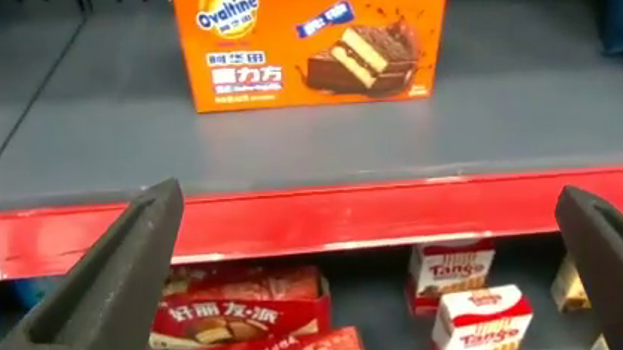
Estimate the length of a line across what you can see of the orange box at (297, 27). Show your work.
Real span ≈ 17.8 cm
Edge pixels: (178, 27), (441, 27)
Span in the image = 441 - 178 = 263 px
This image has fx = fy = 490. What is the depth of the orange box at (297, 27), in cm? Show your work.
Depth = focal length × real span / span in the image = 490 × 17.8 / 263 = 33.2 cm
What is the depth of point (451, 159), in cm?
31.8
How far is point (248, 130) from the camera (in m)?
0.344
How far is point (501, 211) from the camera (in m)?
0.325
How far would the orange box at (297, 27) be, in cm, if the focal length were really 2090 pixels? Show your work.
Depth = focal length × real span / span in the image = 2090 × 17.8 / 263 = 141.5 cm
